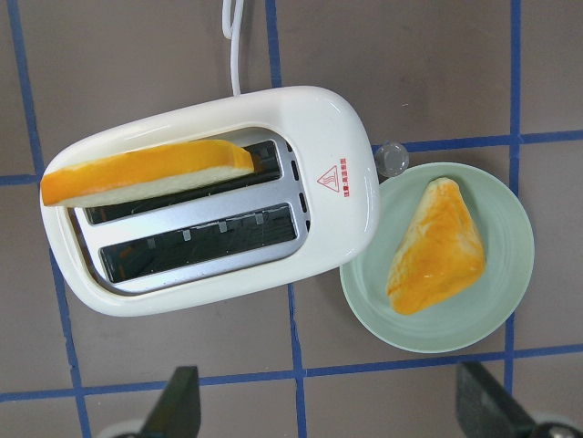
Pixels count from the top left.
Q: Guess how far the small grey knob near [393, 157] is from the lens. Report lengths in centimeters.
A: 29.6 cm
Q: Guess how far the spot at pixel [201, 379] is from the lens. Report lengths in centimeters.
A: 47.3 cm
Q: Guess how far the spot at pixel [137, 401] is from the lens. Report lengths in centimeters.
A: 47.6 cm
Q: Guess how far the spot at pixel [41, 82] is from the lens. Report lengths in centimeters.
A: 41.1 cm
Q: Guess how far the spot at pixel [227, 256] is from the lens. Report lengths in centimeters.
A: 28.6 cm
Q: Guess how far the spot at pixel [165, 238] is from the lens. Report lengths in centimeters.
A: 35.0 cm
